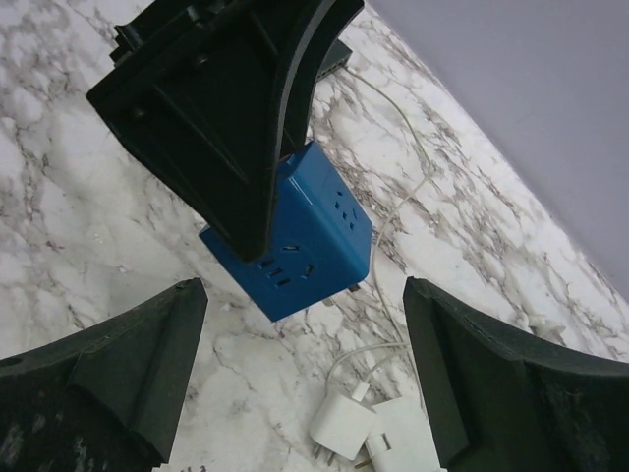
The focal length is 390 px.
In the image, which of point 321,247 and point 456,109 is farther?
point 456,109

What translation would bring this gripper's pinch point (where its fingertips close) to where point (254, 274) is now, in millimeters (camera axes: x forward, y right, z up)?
(29, -23, 3)

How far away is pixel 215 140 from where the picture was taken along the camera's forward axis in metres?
0.140

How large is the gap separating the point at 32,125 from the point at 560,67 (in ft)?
2.175

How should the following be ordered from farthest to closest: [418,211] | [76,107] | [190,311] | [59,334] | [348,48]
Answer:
1. [348,48]
2. [418,211]
3. [76,107]
4. [59,334]
5. [190,311]

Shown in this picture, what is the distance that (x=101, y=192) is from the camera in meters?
0.360

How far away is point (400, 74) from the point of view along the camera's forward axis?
646mm

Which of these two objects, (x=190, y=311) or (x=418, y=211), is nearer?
(x=190, y=311)

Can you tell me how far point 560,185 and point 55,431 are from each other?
2.307 feet

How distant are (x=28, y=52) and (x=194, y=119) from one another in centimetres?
40.3

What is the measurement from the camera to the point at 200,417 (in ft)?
1.003

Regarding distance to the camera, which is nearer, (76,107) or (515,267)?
(76,107)

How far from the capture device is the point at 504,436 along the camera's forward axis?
0.070 metres

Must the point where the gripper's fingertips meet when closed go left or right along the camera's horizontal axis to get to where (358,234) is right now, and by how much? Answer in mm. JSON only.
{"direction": "right", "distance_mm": 25}

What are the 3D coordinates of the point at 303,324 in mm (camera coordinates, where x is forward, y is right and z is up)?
(375, -14, -84)

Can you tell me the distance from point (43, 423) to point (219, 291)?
298 mm

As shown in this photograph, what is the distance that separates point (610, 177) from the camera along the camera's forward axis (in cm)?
55.2

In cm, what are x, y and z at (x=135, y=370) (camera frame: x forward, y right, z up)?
(9.6, -4.6, -3.3)

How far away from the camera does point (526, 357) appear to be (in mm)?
71

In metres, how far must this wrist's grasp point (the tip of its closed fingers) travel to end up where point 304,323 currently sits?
0.235

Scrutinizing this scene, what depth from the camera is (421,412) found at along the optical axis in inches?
13.42

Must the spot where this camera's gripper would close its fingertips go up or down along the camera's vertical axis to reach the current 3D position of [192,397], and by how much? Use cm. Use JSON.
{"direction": "down", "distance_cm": 10.9}

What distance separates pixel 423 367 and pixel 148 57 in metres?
0.131

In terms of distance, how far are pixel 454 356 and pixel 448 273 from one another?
0.403m

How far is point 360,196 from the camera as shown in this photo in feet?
1.582

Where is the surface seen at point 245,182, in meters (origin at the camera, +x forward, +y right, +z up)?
(0.147, -0.028, 0.022)

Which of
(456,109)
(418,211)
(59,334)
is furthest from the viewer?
(456,109)
